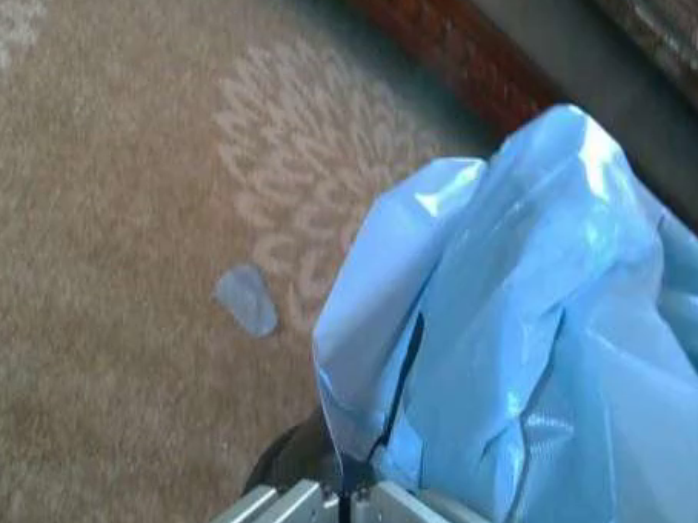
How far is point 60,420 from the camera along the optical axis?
30.0 centimetres

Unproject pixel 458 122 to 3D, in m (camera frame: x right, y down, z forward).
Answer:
(0.183, -0.175, 0.875)

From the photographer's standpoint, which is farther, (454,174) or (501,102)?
(501,102)

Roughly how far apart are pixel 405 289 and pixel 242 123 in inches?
15.44

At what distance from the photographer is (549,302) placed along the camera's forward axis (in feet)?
0.533

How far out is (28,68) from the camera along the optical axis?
1.353ft

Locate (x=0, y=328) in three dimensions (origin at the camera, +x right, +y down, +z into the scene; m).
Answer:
(-0.225, 0.032, 0.304)

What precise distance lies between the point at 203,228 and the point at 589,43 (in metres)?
0.549

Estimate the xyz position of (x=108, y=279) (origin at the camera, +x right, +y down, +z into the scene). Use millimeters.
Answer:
(-182, 10, 365)

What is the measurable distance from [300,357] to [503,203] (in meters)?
0.278

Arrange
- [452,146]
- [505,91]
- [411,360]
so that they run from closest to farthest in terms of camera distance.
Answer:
[411,360]
[505,91]
[452,146]

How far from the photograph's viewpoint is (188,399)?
357 mm

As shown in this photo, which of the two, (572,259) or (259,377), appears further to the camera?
(259,377)

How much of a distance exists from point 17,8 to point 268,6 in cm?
32.4

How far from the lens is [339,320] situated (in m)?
0.196

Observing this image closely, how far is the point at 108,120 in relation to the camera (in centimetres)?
43.6

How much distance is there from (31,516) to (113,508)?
4.5 centimetres

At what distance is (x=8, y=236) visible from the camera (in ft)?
1.101

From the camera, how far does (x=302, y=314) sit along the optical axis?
0.463m

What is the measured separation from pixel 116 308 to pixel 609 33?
2.160 ft

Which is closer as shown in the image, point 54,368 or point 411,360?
point 411,360

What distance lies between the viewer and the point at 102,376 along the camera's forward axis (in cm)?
32.9

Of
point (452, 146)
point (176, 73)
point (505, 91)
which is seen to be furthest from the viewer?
point (452, 146)
